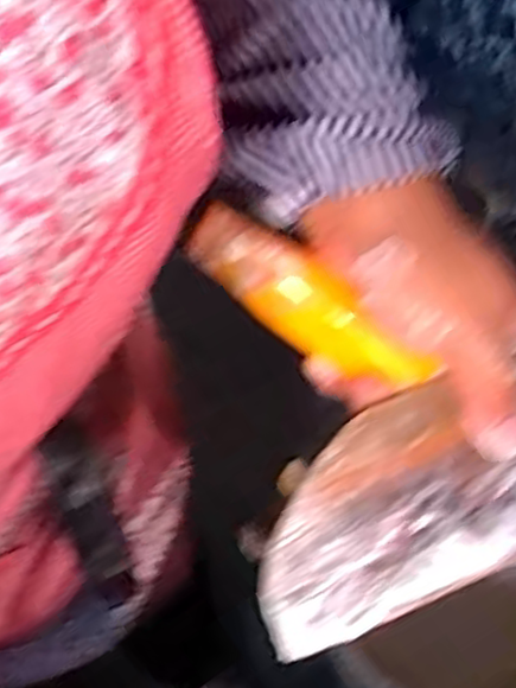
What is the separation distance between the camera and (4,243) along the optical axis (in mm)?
185

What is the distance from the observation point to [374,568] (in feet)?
0.992

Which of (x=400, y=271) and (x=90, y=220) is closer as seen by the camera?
(x=90, y=220)

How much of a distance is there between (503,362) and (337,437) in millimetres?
66

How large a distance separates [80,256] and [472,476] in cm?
17.3

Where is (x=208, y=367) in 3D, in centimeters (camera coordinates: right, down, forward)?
(-4.3, 2.1, 74.9)

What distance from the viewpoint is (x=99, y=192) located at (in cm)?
19.7

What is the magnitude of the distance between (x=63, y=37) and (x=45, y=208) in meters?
0.036

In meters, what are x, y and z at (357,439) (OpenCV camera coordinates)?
(0.037, 0.035, 0.305)

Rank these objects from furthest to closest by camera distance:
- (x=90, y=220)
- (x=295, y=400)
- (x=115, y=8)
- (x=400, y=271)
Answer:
1. (x=295, y=400)
2. (x=400, y=271)
3. (x=90, y=220)
4. (x=115, y=8)

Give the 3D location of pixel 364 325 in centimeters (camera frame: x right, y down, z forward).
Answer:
(4.0, -0.7, 30.7)

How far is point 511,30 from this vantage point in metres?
1.221

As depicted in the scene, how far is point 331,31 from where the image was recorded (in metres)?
0.297

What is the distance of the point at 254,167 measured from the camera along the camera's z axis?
0.986 feet

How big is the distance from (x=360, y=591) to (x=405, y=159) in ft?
0.512

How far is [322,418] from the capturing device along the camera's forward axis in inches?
26.19

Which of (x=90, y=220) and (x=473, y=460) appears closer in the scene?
(x=90, y=220)

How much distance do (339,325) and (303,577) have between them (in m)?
0.094

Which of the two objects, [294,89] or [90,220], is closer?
[90,220]

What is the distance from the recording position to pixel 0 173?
7.05 inches

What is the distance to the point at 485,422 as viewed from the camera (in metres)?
0.299

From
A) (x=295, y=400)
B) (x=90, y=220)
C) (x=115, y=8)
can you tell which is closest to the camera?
(x=115, y=8)

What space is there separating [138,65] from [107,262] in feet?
0.157
